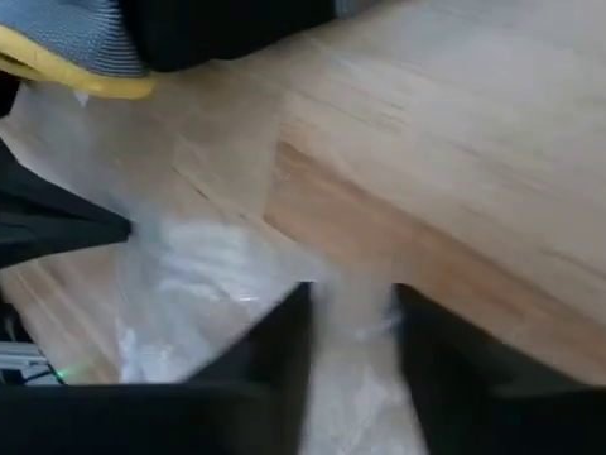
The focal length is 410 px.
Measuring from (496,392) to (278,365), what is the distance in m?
0.032

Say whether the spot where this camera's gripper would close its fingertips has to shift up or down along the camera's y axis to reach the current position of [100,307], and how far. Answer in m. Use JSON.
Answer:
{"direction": "down", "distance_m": 0.035}

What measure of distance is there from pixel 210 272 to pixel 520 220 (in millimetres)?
126

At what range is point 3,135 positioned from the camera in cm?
29.1

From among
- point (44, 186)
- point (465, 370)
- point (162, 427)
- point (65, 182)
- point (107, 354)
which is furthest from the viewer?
point (107, 354)

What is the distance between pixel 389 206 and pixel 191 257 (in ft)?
0.343

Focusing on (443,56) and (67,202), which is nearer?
(443,56)

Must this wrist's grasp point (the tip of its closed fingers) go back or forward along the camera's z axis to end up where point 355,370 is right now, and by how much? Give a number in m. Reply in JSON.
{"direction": "forward", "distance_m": 0.028}

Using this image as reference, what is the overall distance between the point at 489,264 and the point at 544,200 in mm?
20

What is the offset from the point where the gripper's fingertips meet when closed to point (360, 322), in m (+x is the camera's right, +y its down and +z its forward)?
(0.004, 0.011, 0.020)

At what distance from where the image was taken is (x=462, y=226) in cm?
9.7

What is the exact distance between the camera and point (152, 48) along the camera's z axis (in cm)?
11.3

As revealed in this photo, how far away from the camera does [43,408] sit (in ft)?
0.117

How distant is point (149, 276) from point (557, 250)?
186 millimetres

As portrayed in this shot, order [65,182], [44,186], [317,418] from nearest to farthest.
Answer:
[317,418] < [44,186] < [65,182]

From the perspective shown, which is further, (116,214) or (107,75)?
(116,214)

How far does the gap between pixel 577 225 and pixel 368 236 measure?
0.052 m

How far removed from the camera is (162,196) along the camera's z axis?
18.1cm

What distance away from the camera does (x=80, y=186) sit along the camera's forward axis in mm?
236

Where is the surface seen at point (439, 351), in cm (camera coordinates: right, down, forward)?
(2.5, 2.3, 7.3)

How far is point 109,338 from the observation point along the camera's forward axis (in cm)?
28.3

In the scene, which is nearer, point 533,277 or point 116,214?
point 533,277

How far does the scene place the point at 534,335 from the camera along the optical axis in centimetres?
9.4

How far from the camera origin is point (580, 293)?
85 millimetres

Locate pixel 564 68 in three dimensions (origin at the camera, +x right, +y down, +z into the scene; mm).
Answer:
(49, -30, 75)

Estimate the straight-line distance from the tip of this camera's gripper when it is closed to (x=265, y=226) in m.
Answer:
0.048

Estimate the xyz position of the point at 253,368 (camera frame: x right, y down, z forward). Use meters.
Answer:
(-0.008, 0.022, 0.063)
